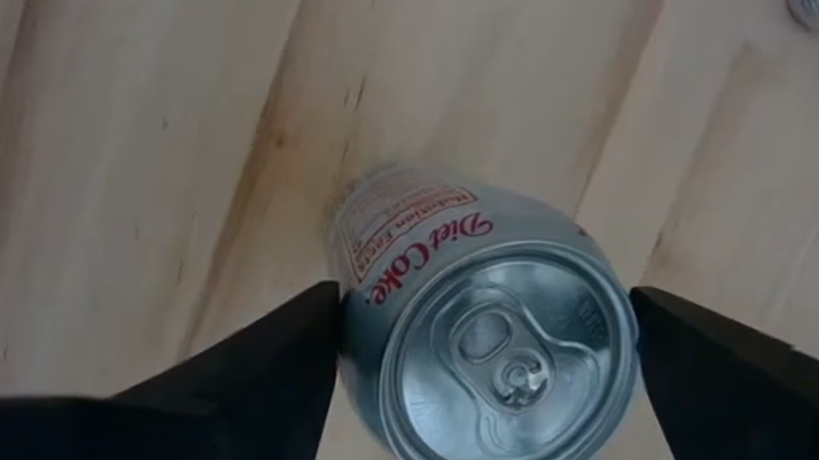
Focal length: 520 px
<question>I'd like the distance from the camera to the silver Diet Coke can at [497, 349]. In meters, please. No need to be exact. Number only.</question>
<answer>0.10</answer>
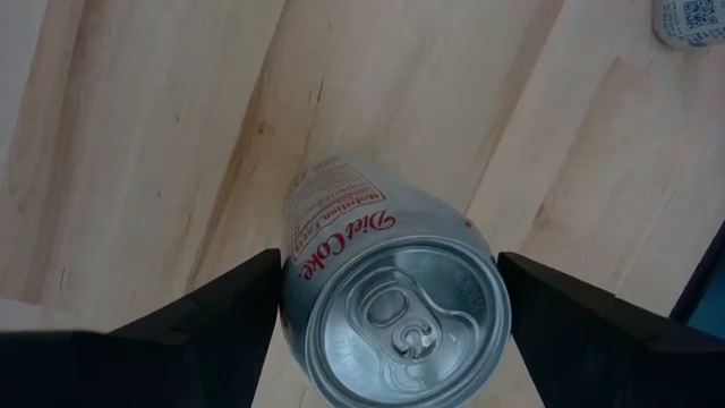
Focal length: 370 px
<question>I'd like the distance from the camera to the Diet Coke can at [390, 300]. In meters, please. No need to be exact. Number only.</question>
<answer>0.09</answer>
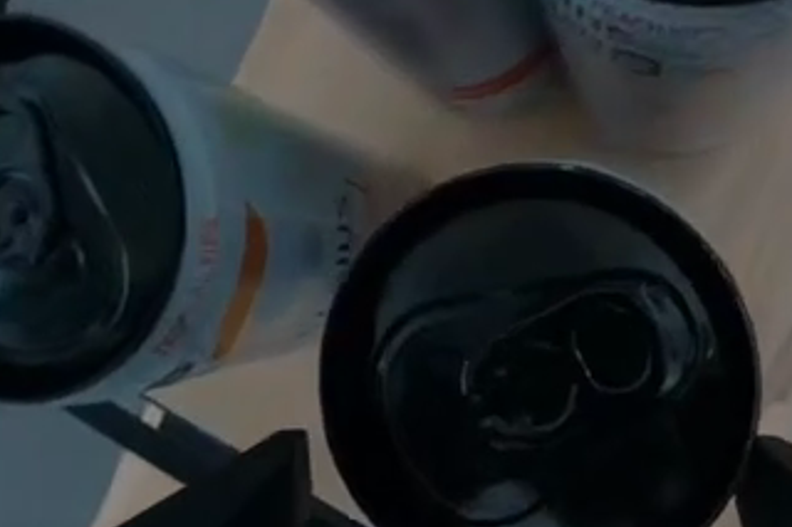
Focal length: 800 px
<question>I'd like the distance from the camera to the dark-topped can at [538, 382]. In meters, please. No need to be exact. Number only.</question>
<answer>0.11</answer>
